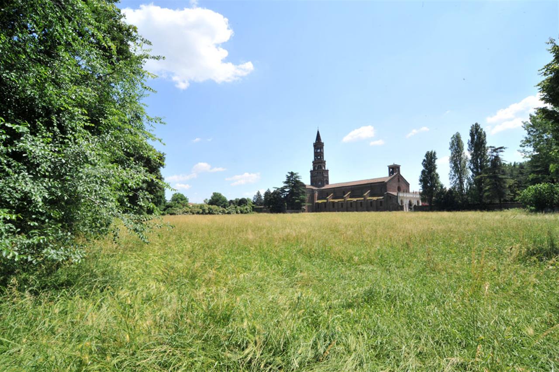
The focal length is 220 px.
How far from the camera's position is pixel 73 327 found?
2.47 meters

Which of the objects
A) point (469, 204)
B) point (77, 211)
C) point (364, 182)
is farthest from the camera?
point (364, 182)

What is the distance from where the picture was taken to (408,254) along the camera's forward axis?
5.82 m

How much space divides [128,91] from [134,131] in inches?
48.1

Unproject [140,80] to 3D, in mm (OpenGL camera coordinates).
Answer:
(-4299, 3284, -6785)

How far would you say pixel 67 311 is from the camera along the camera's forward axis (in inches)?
112

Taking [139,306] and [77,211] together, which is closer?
[139,306]

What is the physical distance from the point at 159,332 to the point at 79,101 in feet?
15.7

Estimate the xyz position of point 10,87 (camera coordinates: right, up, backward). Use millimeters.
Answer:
(-4554, 1666, -3701)

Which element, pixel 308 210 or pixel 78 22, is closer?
pixel 78 22

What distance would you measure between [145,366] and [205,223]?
11756 mm

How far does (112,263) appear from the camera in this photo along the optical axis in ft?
14.6

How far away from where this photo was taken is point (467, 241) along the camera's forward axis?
6.76 metres

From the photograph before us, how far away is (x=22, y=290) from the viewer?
3.19 meters

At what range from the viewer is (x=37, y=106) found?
4031mm

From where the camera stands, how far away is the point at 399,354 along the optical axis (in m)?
2.25

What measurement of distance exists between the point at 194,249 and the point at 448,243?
7.63 metres

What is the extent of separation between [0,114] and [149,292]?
12.8ft

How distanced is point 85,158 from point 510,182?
4886cm

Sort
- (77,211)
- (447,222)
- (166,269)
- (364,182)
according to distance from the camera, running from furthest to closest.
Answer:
(364,182)
(447,222)
(166,269)
(77,211)

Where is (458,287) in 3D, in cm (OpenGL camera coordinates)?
(308, -176, -377)

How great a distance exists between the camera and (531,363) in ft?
6.88
